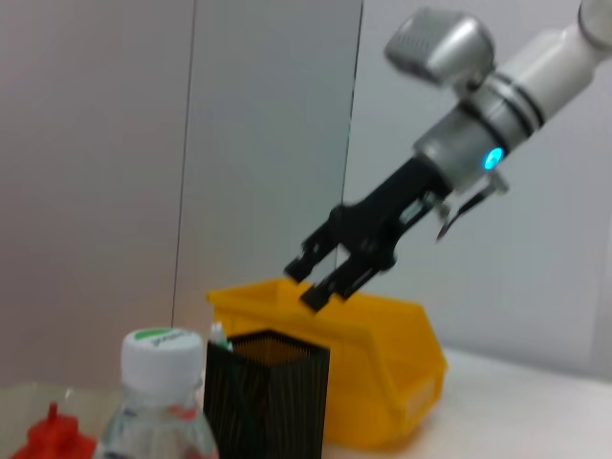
(1) Please tell me the depth of pixel (x=311, y=316) as seen from the camera.
Solution: 52.8 cm
(2) Please tell me the depth of the trash can at (x=382, y=374) as seen from the camera.
Solution: 50.6 cm
(3) Please tell me the depth of the bottle cap at (x=163, y=349) as seen from the camera.
Solution: 22.5 cm
(4) Please tell me the depth of the pen holder at (x=269, y=392) as seen from the camera.
Solution: 42.0 cm
